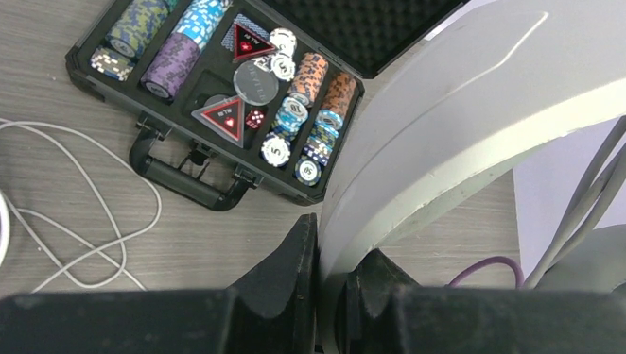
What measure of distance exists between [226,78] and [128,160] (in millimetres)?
152

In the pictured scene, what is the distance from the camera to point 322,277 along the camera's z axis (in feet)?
0.33

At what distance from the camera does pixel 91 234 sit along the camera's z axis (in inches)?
17.99

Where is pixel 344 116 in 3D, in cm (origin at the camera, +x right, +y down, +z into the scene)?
(4.6, -8.6, 58.0)

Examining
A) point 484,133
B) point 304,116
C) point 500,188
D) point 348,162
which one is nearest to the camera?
point 484,133

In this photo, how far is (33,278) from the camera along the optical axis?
42.6 cm

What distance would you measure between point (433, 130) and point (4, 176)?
0.49 metres

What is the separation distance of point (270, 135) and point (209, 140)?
0.08 meters

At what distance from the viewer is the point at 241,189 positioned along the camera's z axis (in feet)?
1.68

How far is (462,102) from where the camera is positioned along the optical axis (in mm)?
77

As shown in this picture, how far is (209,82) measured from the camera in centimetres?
50.7

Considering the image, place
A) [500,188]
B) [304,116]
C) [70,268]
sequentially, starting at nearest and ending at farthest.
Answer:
[70,268] → [304,116] → [500,188]

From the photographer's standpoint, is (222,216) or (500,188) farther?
(500,188)

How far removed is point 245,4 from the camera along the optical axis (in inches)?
21.43

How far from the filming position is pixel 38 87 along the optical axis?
18.03 inches

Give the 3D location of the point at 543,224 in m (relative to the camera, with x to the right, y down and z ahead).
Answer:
(0.469, 0.096, 0.801)

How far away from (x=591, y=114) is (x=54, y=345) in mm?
77

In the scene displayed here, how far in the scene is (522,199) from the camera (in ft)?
2.77

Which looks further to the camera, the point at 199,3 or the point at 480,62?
the point at 199,3

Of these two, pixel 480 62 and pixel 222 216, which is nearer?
pixel 480 62

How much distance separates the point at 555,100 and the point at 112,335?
0.07m

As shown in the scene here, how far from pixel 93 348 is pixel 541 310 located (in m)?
0.04

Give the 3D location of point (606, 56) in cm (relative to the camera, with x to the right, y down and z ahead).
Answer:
(4.9, -2.0, 6.4)
